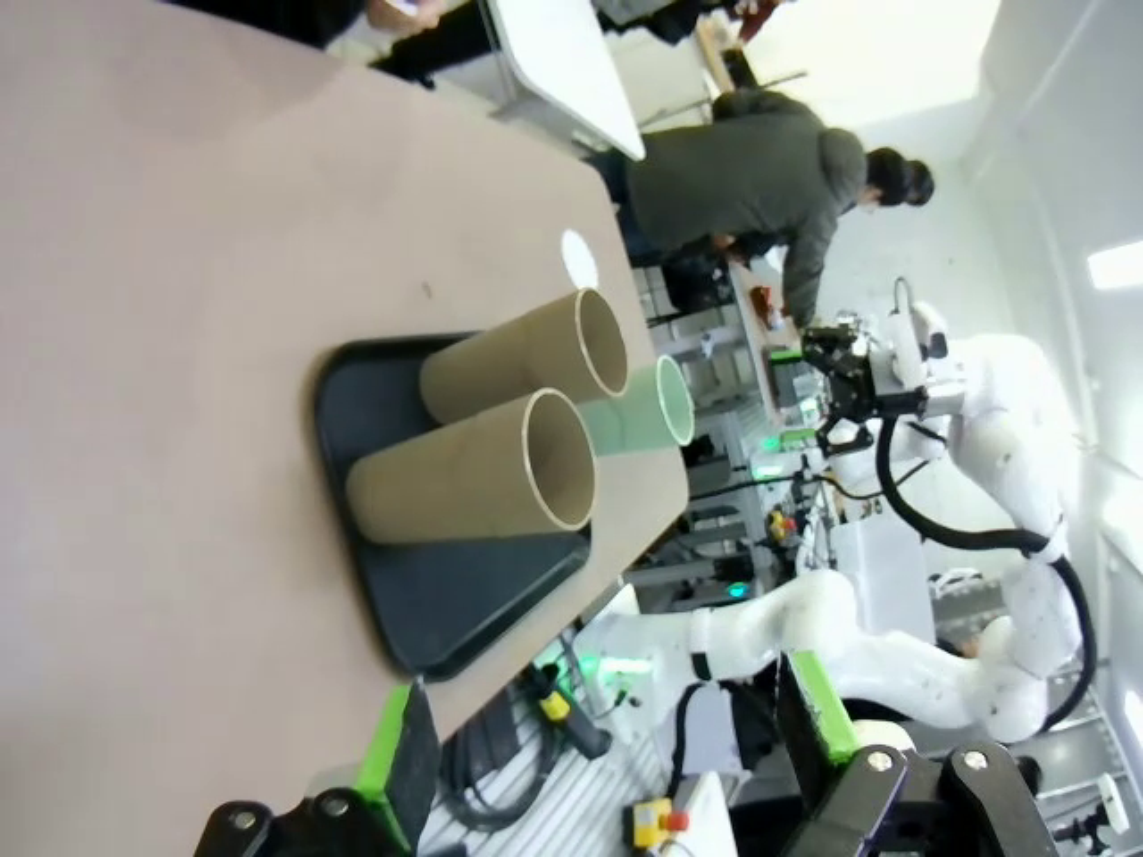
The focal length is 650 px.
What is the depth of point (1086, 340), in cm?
291.1
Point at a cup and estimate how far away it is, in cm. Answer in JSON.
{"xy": [418, 477], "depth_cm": 36.9}
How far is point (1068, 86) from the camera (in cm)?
242.6
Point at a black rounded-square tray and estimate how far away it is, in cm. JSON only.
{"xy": [442, 599], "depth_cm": 46.4}
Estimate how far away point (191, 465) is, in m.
0.33
